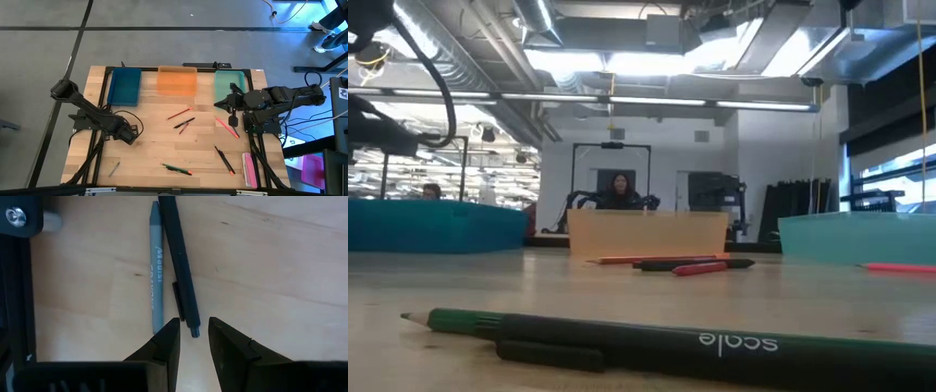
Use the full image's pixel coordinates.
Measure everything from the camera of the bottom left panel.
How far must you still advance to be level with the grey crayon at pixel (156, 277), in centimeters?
Approximately 1.8 cm.
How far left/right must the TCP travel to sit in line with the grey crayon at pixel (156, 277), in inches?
From here, 0.9 in to the left.
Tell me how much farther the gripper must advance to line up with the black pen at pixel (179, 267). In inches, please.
About 0.6 in, forward only.
